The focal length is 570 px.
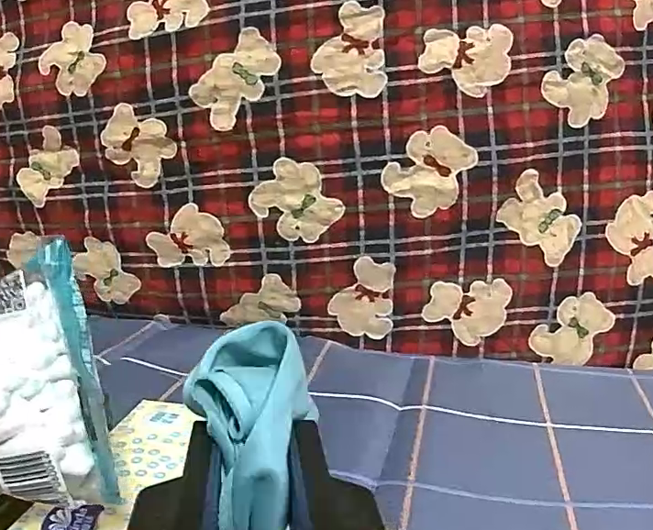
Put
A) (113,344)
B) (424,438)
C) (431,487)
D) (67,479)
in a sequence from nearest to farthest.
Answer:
1. (67,479)
2. (431,487)
3. (424,438)
4. (113,344)

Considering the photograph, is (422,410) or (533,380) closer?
(422,410)

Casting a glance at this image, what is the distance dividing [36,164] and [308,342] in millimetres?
305

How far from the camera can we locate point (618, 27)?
0.372 m

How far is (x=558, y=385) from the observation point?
40.8cm

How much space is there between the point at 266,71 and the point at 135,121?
122 millimetres

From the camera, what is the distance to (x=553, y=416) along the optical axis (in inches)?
14.25

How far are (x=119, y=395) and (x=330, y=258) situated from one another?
20.0cm

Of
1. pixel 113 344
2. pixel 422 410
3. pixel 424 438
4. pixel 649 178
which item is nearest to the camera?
pixel 424 438

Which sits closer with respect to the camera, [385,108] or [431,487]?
[431,487]

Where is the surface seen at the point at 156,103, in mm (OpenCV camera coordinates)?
(-138, -136, 440)

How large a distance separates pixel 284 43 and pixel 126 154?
0.552 ft

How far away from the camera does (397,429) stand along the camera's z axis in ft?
1.139

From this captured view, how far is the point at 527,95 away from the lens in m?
0.399

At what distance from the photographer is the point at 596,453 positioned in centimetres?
31.5

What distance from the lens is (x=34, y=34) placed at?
1.454 ft

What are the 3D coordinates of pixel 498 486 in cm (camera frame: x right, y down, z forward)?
(9.8, 12.0, 28.5)

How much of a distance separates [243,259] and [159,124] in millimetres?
136

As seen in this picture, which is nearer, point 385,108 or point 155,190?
point 385,108

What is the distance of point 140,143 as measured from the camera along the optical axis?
0.455 meters

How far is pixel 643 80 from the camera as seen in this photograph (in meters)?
0.384

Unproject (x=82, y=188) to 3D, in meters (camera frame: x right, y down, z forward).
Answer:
(-0.220, -0.072, 0.475)

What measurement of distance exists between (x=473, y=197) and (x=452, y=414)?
16.6cm
